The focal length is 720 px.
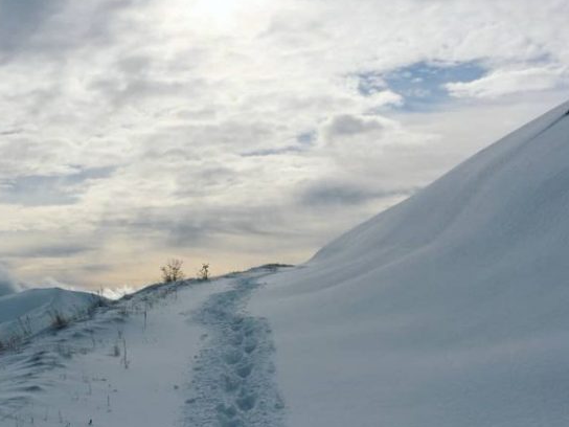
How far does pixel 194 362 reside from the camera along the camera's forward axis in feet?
31.1

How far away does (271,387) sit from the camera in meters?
7.96

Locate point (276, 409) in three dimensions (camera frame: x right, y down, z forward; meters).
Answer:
(-0.08, 1.96, 7.18)

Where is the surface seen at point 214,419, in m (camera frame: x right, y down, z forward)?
(-0.68, 2.00, 6.97)

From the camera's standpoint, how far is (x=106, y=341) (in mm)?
10857

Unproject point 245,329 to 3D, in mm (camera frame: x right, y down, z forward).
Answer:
(-633, 1843, 11428)

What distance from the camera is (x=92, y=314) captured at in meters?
14.5

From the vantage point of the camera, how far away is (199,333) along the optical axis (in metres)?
11.7

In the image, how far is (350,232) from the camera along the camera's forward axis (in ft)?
78.2

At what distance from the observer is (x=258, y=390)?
7898mm

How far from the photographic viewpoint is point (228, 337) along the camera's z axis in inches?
432

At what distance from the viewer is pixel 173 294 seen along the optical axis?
1706 cm
